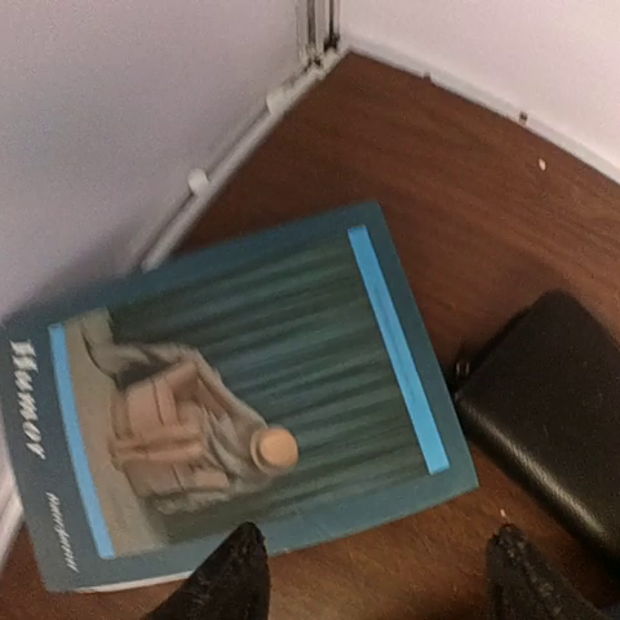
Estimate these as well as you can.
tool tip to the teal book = 14.6 cm
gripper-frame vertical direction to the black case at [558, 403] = down
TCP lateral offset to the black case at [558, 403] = right 10.6 cm
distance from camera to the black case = 23.4 cm
